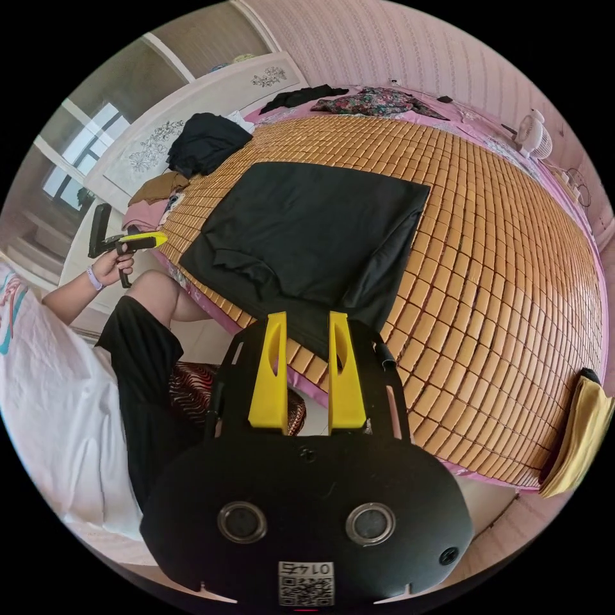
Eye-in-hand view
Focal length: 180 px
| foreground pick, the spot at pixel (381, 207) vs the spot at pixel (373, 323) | The spot at pixel (373, 323) |
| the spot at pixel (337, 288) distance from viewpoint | 24.4 cm |
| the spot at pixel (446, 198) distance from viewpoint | 23.4 cm |
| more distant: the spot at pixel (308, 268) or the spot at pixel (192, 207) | The spot at pixel (192, 207) |
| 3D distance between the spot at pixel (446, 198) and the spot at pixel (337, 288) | 28.4 cm |
